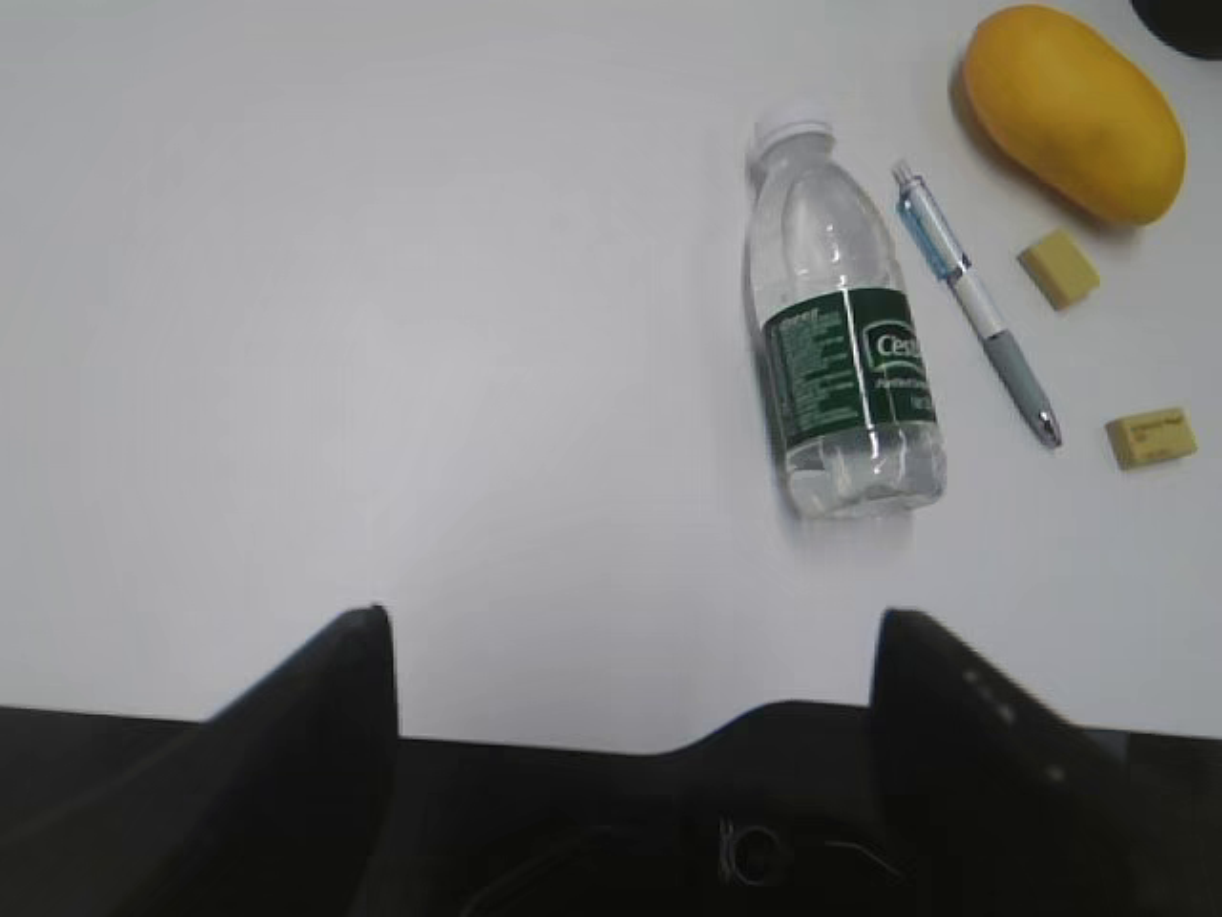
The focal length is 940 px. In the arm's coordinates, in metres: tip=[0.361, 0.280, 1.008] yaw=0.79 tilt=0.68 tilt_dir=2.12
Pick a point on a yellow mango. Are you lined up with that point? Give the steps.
Yellow mango: at (1058, 96)
Spot straight below the gripper: (493, 696)
Error right in the image ≈ 0.233 m
Error up in the image ≈ 0.253 m
Image right, in the arm's axes = (cos(yaw), sin(yaw)) = (cos(0.79), sin(0.79)) = (0.704, 0.710)
Image up, in the arm's axes = (-sin(yaw), cos(yaw)) = (-0.710, 0.704)
Move = error right · image right + error up · image up = 0.233 · (0.704, 0.710) + 0.253 · (-0.710, 0.704) = (-0.016, 0.344) m
New position = tip + move = (0.361, 0.280) + (-0.016, 0.344) = (0.345, 0.624) m
Distance to move = √((-0.016)² + 0.344²) = 0.344 m
Lined up (within 0.02 m)? 0.344 ≥ 0.02, so no
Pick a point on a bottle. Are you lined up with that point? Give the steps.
Bottle: at (850, 400)
Spot straight below the gripper: (493, 696)
Error right in the image ≈ 0.124 m
Error up in the image ≈ 0.105 m
Image right, in the arm's axes = (cos(yaw), sin(yaw)) = (cos(0.79), sin(0.79)) = (0.704, 0.710)
Image up, in the arm's axes = (-sin(yaw), cos(yaw)) = (-0.710, 0.704)
Move = error right · image right + error up · image up = 0.124 · (0.704, 0.710) + 0.105 · (-0.710, 0.704) = (0.013, 0.162) m
New position = tip + move = (0.361, 0.280) + (0.013, 0.162) = (0.374, 0.442) m
Distance to move = √(0.013² + 0.162²) = 0.163 m
Lined up (within 0.02 m)? 0.163 ≥ 0.02, so no
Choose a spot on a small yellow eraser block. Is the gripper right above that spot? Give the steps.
Small yellow eraser block: at (1054, 262)
Spot straight below the gripper: (493, 696)
Error right in the image ≈ 0.246 m
Error up in the image ≈ 0.192 m
Image right, in the arm's axes = (cos(yaw), sin(yaw)) = (cos(0.79), sin(0.79)) = (0.704, 0.710)
Image up, in the arm's axes = (-sin(yaw), cos(yaw)) = (-0.710, 0.704)
Move = error right · image right + error up · image up = 0.246 · (0.704, 0.710) + 0.192 · (-0.710, 0.704) = (0.037, 0.310) m
New position = tip + move = (0.361, 0.280) + (0.037, 0.310) = (0.398, 0.590) m
Distance to move = √(0.037² + 0.310²) = 0.312 m
Lined up (within 0.02 m)? 0.312 ≥ 0.02, so no
